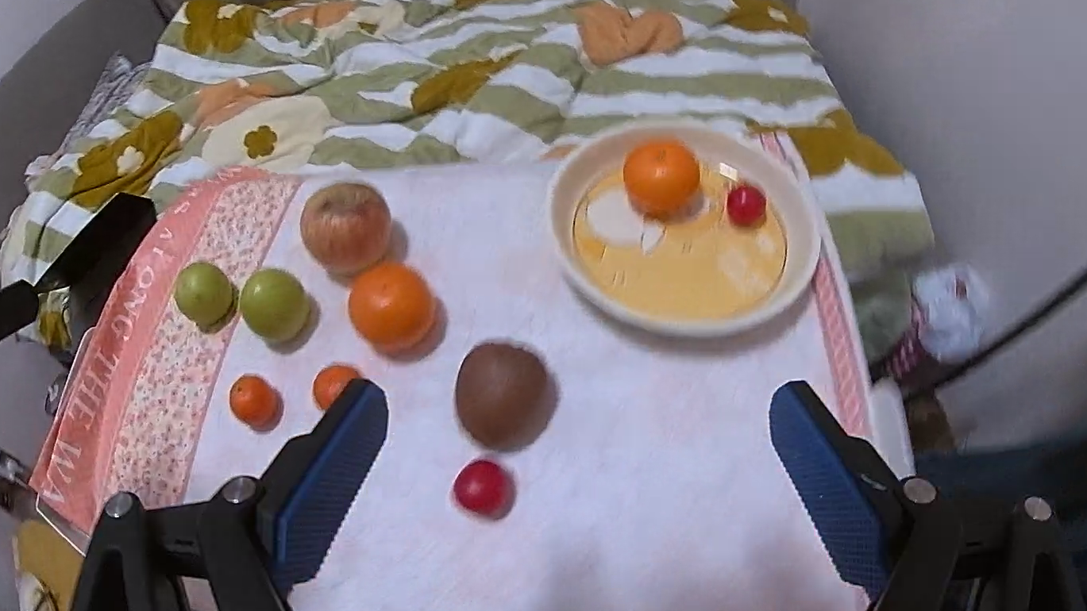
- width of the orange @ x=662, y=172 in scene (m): 0.057
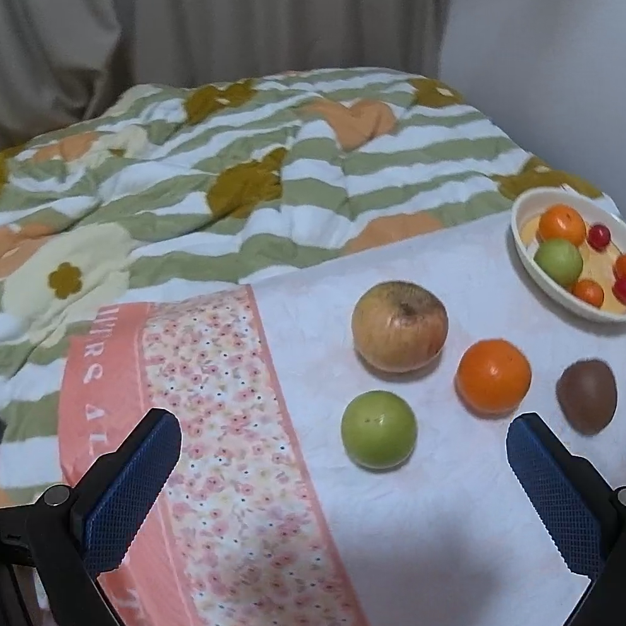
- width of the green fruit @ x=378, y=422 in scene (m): 0.050
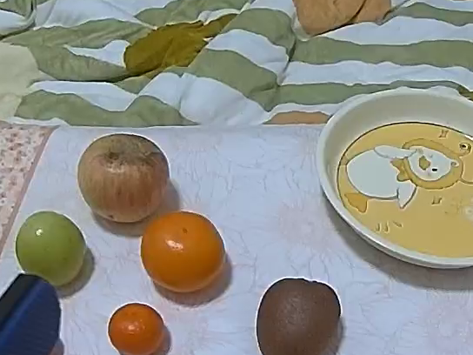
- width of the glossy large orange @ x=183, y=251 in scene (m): 0.058
